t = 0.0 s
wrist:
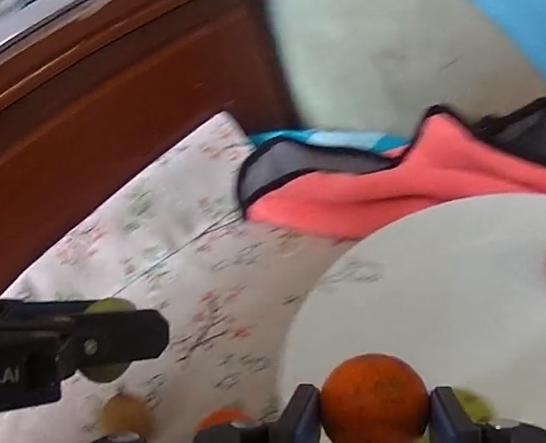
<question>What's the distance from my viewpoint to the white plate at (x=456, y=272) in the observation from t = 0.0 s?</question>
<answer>28.8 cm</answer>
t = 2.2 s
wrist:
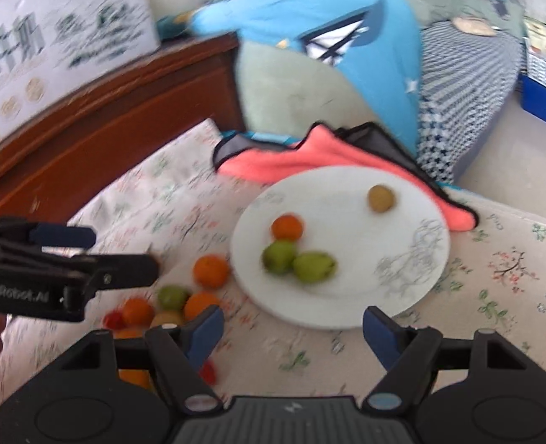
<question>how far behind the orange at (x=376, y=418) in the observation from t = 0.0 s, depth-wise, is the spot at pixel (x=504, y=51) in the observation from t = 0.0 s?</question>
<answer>20.4 cm</answer>
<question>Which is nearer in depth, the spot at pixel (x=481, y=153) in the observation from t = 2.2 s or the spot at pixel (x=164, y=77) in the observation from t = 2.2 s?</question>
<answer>The spot at pixel (x=164, y=77) in the observation from t = 2.2 s</answer>
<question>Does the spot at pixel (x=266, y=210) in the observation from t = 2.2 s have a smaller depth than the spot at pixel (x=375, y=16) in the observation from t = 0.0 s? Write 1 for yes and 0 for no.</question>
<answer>1</answer>
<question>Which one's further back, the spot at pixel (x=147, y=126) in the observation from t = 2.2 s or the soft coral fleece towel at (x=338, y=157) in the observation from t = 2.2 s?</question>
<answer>The spot at pixel (x=147, y=126) in the observation from t = 2.2 s</answer>
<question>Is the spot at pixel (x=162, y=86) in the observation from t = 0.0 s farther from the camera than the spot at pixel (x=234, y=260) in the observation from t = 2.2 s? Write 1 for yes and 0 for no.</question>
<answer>1</answer>
